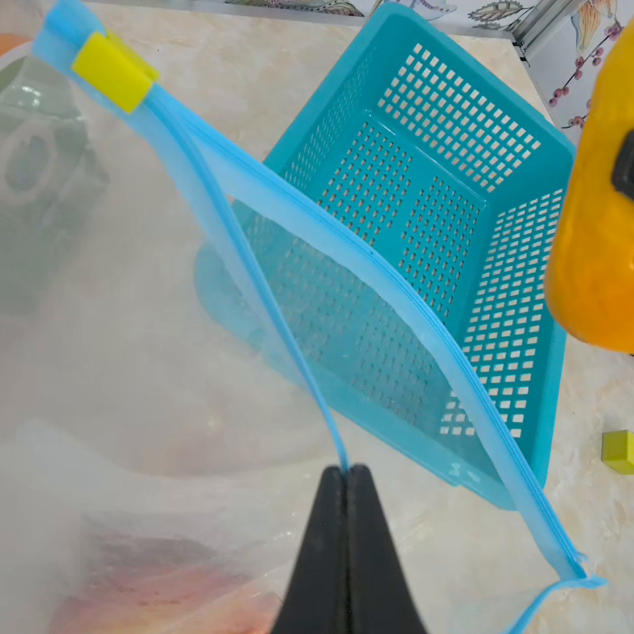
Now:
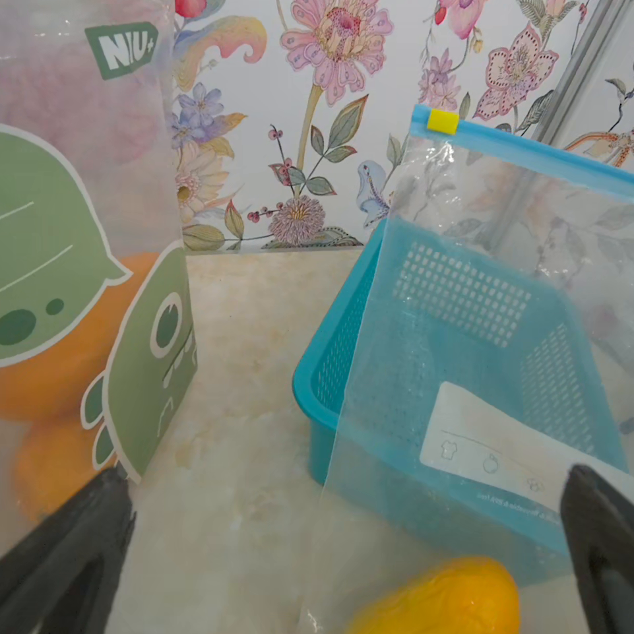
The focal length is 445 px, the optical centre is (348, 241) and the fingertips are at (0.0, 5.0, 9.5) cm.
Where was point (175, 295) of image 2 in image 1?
[37, 122]
